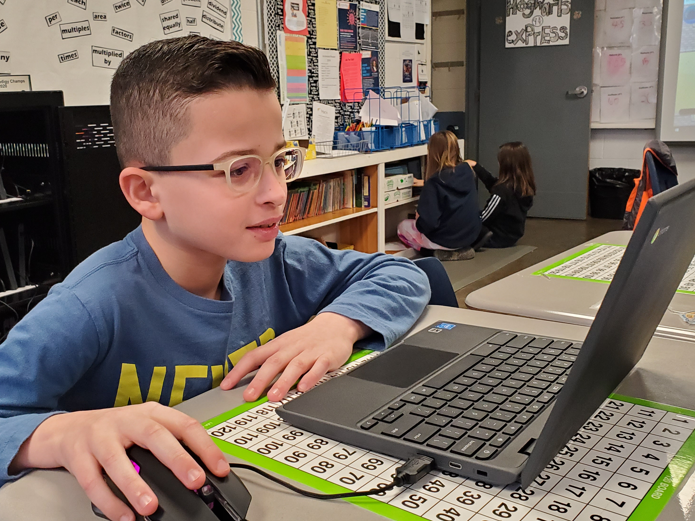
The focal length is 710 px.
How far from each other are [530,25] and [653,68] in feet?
3.45

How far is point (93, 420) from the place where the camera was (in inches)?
24.7

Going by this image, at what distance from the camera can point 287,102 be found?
4005mm

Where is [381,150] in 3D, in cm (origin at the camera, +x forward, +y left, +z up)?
(450, -21, 70)

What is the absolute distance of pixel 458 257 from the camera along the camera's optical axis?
4932 mm

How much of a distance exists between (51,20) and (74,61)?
17cm

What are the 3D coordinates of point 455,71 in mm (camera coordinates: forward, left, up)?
(6663, -996, 1748)

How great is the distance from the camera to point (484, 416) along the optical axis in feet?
2.35

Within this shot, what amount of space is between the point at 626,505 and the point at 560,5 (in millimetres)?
6129

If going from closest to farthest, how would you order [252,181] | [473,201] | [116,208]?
[252,181] < [116,208] < [473,201]

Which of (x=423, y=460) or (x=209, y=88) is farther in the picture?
(x=209, y=88)

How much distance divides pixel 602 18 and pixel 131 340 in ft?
20.1

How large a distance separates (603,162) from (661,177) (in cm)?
328

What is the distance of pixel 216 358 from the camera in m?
1.01

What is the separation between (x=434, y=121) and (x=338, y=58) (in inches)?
63.0

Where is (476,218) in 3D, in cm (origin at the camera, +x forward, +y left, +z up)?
(489, -87, 29)

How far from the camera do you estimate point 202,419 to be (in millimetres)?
777

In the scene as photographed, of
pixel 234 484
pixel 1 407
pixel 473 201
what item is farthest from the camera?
pixel 473 201

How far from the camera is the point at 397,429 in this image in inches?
27.4

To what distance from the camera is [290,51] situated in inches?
156

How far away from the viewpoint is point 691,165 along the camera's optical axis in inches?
239

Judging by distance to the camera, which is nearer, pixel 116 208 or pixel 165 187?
pixel 165 187

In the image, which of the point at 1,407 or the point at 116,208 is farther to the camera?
the point at 116,208
